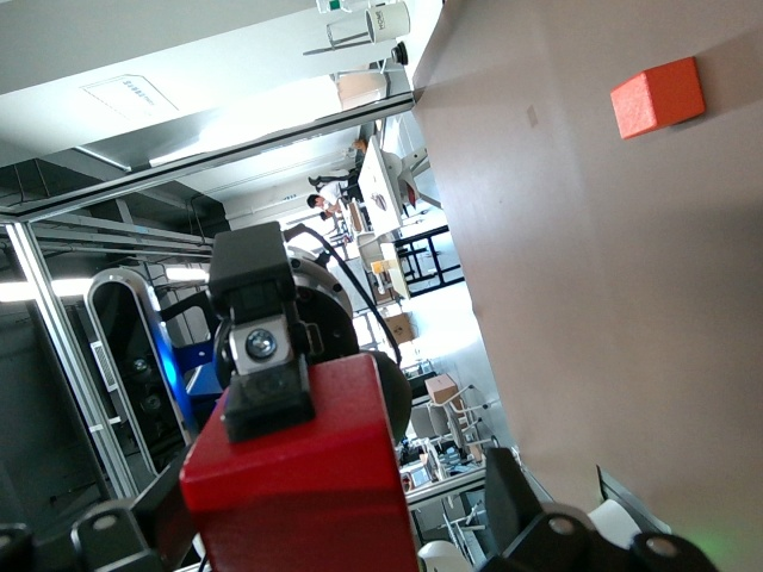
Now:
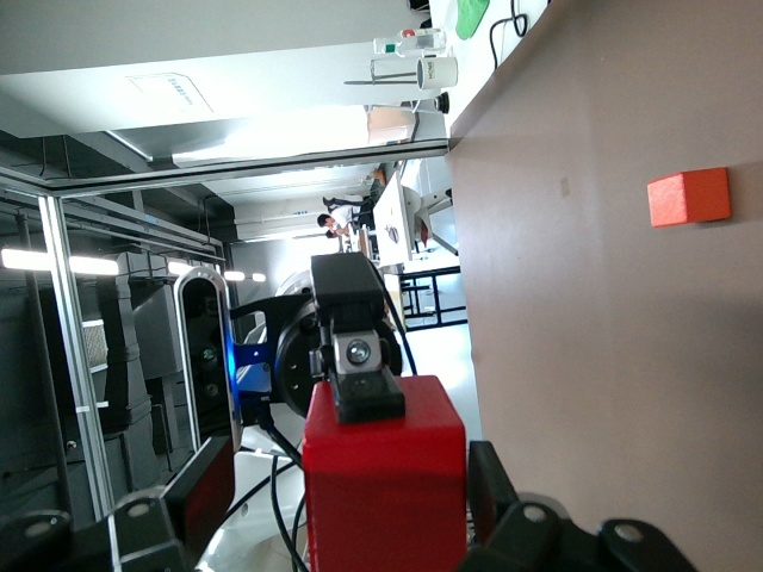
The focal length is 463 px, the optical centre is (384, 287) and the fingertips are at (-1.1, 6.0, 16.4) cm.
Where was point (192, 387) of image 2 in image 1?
[129, 404]
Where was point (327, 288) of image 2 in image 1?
[221, 272]
